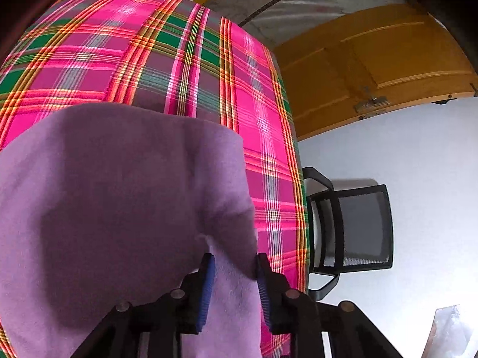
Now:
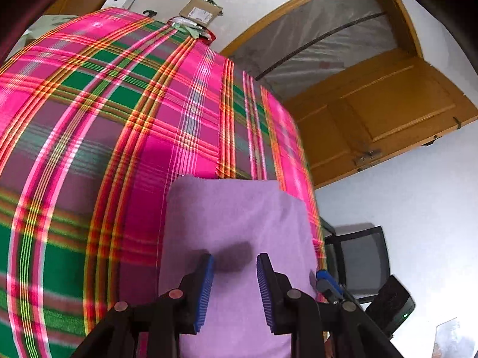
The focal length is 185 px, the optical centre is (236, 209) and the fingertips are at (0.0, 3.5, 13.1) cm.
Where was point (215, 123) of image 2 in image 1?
[112, 62]
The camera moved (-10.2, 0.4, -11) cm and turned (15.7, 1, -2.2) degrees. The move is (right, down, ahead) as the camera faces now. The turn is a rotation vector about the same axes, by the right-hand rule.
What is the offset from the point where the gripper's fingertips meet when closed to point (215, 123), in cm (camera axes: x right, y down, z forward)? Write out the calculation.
In image 1: (112, 62)
Lens distortion: too large to triangulate
Depth ~ 26.9 cm
Right of the camera ~ -3.3 cm
Down from the camera ~ -13.8 cm
From the fingertips = (right, down, depth) - fingertips = (-3.3, -13.8, 26.9) - (0.0, 3.5, 13.1) = (-3.3, -17.3, 13.8) cm
Would closing now pinch that exact spot? no
